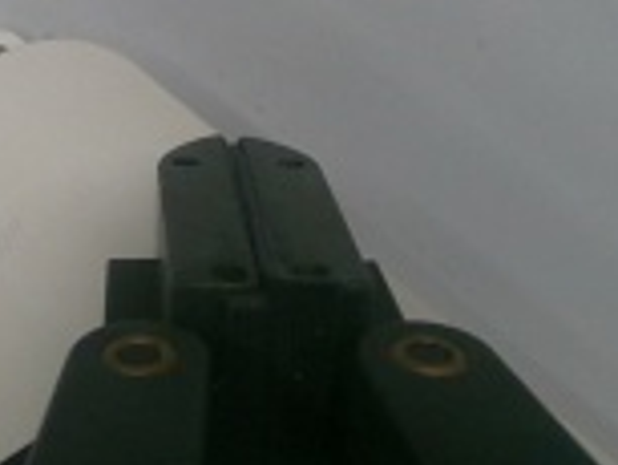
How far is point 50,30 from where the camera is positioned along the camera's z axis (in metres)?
0.143

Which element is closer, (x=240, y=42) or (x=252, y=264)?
(x=252, y=264)

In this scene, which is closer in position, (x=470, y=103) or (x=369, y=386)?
(x=369, y=386)

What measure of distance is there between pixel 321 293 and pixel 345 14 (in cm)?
8.7

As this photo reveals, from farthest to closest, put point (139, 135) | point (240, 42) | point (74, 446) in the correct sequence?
point (240, 42) → point (139, 135) → point (74, 446)

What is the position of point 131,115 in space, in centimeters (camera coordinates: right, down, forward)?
(-2.3, -1.5, 11.1)

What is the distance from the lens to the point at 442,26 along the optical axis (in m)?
0.157

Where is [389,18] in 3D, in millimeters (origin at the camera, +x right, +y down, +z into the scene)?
(14, -37, 156)

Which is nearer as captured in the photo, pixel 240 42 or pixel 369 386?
pixel 369 386

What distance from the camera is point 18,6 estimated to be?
0.142m

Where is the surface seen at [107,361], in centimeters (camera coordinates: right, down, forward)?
(-1.7, 1.1, 7.1)

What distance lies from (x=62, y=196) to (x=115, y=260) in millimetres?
11

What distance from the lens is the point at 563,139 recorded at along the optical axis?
0.521 ft

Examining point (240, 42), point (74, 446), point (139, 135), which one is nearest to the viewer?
point (74, 446)

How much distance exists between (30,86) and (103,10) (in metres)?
0.041

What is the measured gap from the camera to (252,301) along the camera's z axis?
0.078 m

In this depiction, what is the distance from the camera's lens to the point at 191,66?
0.482 ft

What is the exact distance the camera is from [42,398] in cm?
10.4

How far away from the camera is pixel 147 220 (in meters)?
0.106

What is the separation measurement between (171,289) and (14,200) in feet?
0.131

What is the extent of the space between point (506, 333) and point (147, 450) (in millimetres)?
99

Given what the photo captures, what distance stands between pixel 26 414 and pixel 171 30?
7.2 cm

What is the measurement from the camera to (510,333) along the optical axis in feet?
0.498
